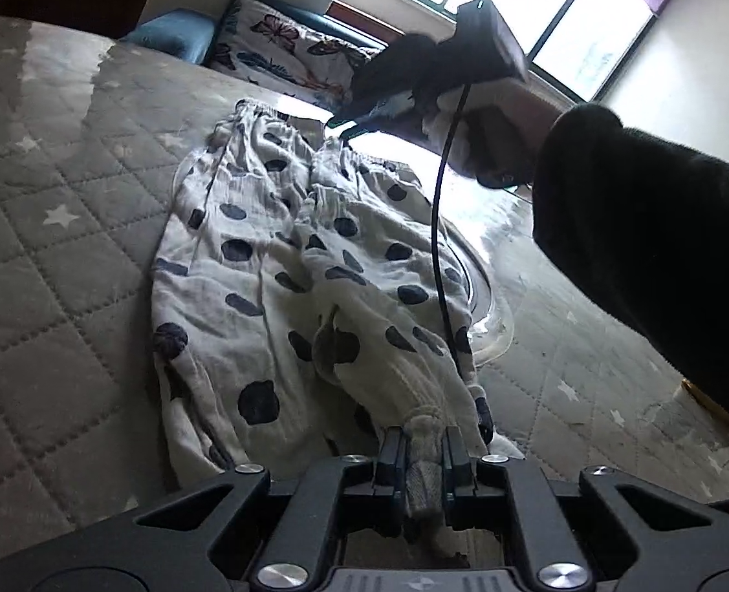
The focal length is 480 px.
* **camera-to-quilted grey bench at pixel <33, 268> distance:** 22 cm
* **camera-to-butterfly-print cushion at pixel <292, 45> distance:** 170 cm
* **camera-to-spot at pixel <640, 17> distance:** 259 cm
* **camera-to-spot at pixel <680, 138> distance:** 227 cm
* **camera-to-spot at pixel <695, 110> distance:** 218 cm
